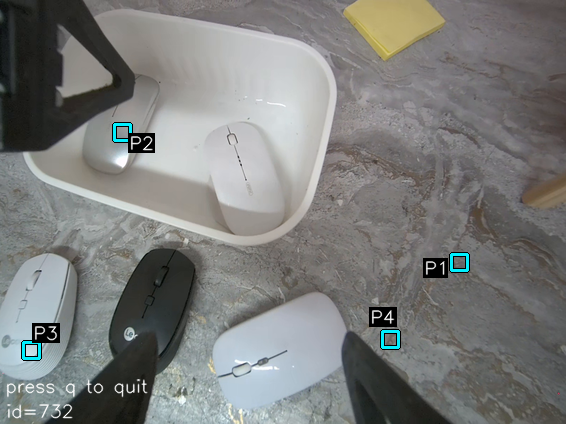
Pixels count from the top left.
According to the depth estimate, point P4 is 8.6 in from the camera.
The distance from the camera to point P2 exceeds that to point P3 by 2.1 in.
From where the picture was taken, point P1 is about 9.3 in away.
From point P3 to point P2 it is 7.7 in.
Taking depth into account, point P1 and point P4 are 3.5 in apart.
